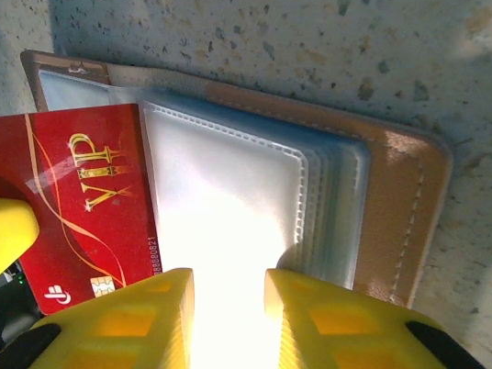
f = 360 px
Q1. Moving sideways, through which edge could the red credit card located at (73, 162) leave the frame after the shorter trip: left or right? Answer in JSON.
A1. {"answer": "left"}

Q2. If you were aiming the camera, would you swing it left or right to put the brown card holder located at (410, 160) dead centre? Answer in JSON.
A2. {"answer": "right"}

